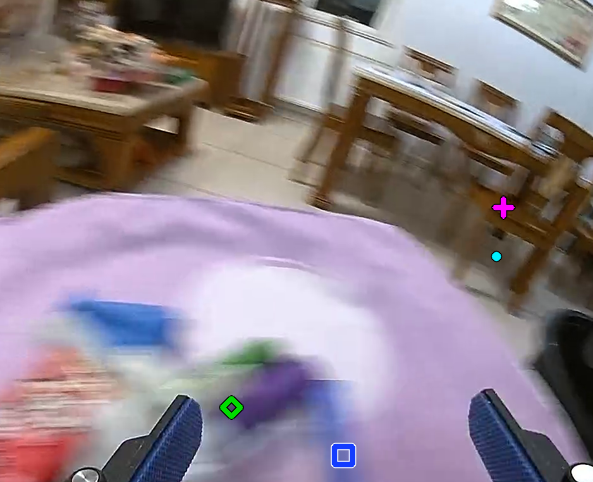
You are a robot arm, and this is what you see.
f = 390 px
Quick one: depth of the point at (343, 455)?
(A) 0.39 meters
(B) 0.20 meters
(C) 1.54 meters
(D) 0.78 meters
(B)
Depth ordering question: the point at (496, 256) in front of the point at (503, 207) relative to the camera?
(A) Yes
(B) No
(B)
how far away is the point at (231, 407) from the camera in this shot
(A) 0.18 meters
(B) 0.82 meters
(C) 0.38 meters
(A)
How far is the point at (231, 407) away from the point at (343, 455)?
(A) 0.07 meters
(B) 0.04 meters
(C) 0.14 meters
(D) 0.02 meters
(A)
